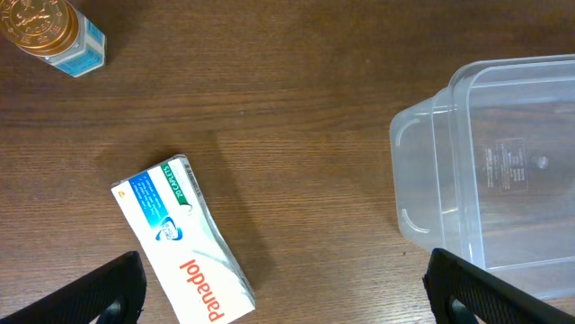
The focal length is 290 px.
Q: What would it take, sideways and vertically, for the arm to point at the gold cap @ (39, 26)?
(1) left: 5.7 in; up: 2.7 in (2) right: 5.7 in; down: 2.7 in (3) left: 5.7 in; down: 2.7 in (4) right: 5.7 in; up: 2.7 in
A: (1) left: 5.7 in; up: 2.7 in
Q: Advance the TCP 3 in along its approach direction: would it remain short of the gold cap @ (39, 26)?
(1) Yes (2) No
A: (1) Yes
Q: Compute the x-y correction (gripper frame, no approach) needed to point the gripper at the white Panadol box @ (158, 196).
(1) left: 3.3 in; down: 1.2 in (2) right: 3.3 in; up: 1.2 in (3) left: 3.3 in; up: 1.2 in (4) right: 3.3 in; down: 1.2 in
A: (1) left: 3.3 in; down: 1.2 in
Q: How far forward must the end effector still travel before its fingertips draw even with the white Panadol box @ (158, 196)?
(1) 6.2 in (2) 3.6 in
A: (2) 3.6 in
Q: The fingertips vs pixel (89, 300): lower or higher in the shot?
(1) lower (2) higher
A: (2) higher
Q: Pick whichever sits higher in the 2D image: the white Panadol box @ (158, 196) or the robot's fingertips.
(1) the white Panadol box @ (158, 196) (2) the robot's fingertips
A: (1) the white Panadol box @ (158, 196)
